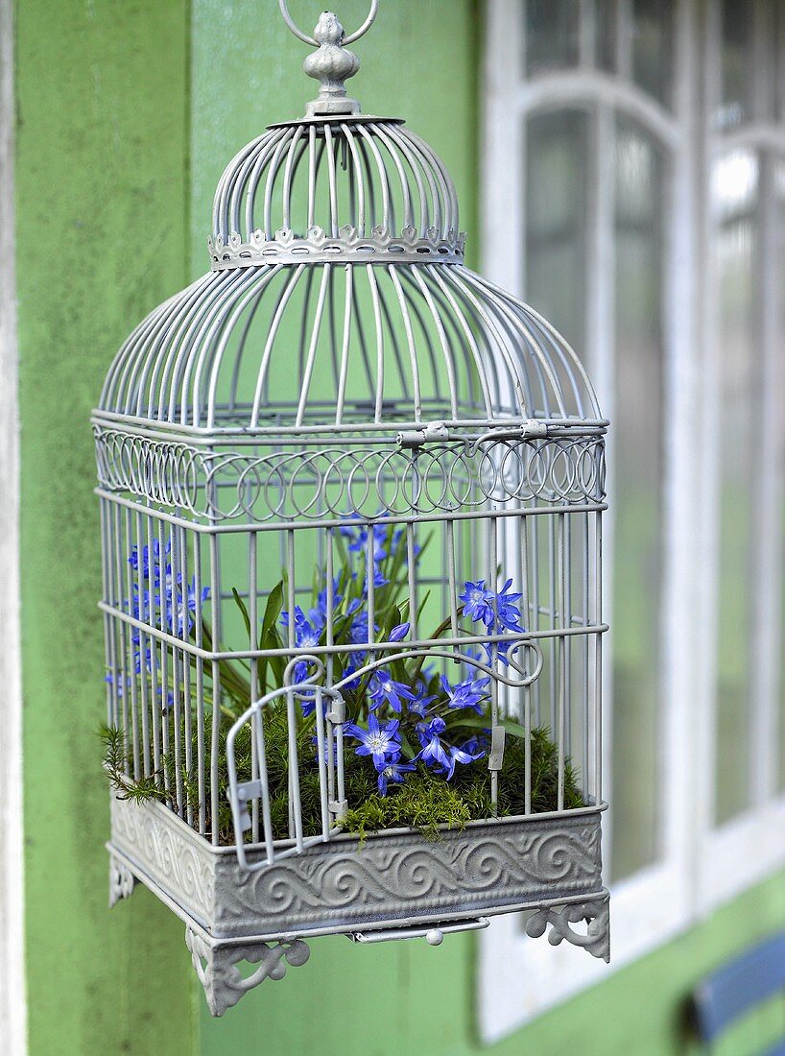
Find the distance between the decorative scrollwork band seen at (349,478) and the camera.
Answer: Approximately 92.0 centimeters.
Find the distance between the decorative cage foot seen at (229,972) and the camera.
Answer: Approximately 92.2 centimeters.
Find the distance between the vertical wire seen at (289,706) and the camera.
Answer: Approximately 92.4 centimeters.
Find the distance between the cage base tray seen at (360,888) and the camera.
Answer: Approximately 93.7 centimeters.
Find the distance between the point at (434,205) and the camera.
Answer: Approximately 100.6 centimeters.
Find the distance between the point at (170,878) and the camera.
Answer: Approximately 97.6 centimeters.
